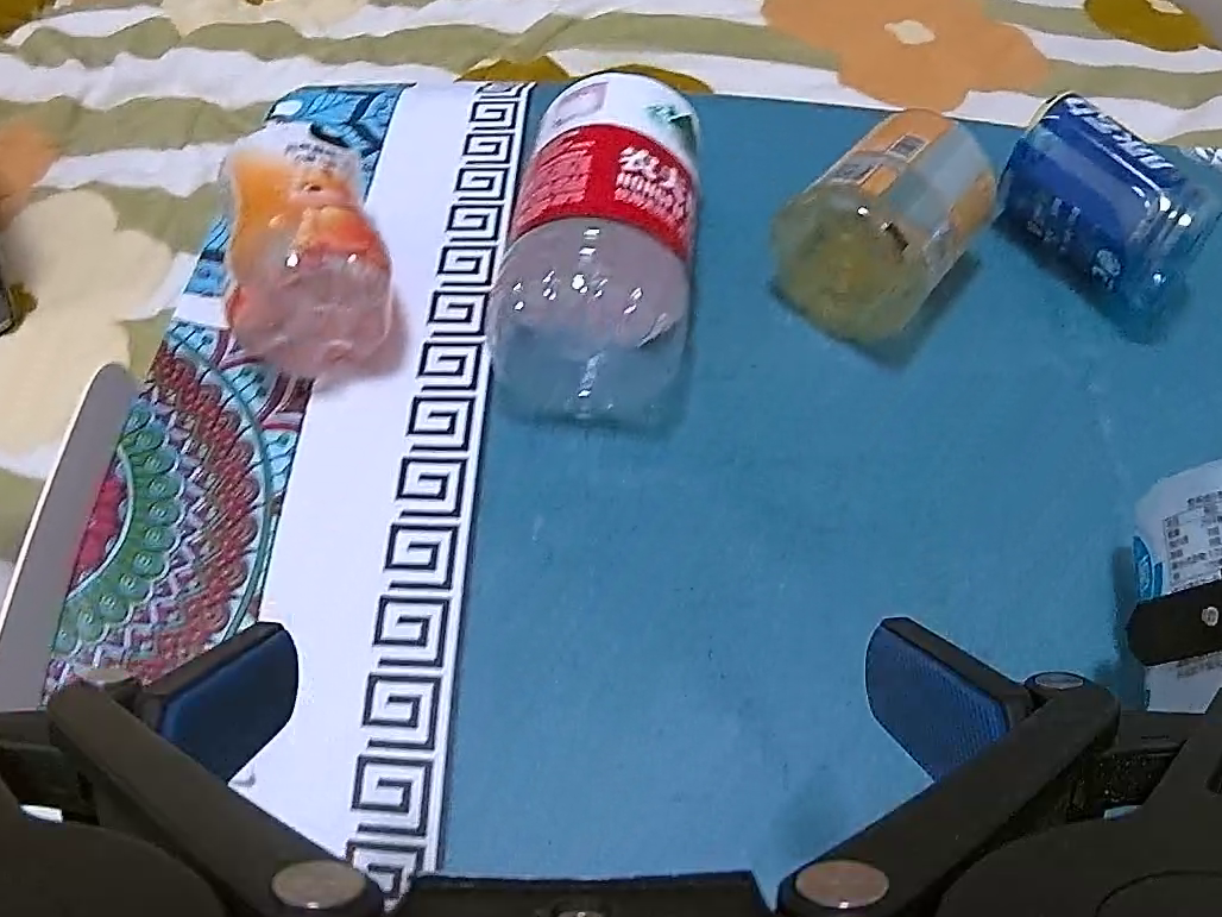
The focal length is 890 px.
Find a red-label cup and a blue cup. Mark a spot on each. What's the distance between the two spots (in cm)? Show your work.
Red-label cup: at (599, 252), depth ≈ 26.3 cm
Blue cup: at (1106, 202), depth ≈ 29.4 cm
Offset across the image ≈ 20.2 cm
Depth offset = 29.4 − 26.3 = 3.1 cm
Straight-line distance = √(offset across the image² + depth offset²) = √(20.2² + 3.1²) = 20.4 cm
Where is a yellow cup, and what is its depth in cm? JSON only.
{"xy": [882, 223], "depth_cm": 26.7}
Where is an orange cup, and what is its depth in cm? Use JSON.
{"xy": [309, 268], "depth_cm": 26.2}
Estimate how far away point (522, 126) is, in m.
0.38
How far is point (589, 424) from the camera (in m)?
0.29
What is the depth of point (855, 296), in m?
0.29
